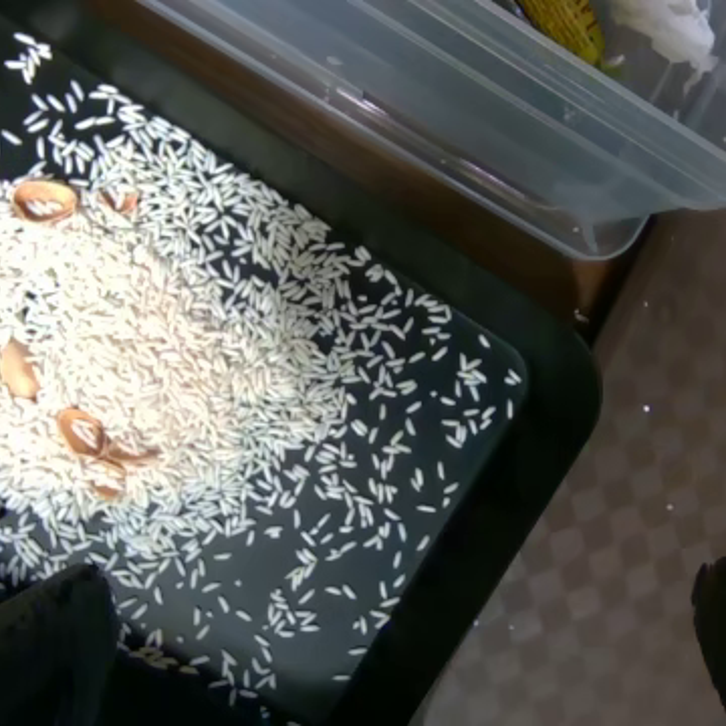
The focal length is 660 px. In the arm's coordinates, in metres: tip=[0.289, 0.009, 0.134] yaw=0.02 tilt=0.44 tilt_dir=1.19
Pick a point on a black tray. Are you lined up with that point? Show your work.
Black tray: at (468, 557)
Going straight down, the gripper lands at: (327, 437)
Offset right in the image ≈ 0.049 m
Offset up in the image ≈ -0.042 m
Image right, in the arm's axes = (cos(yaw), sin(yaw)) = (cos(0.02), sin(0.02)) = (1.000, 0.020)
Image up, in the arm's axes = (-sin(yaw), cos(yaw)) = (-0.020, 1.000)
Move = offset right × image right + offset up × image up = 0.049 × (1.000, 0.020) + (-0.042) × (-0.020, 1.000) = (0.050, -0.041) m
New position = tip + move = (0.289, 0.009) + (0.050, -0.041) = (0.339, -0.032) m
Distance to move = √(0.050² + (-0.041)²) = 0.065 m
Lined up (within 0.02 m)? 0.065 ≥ 0.02, so no
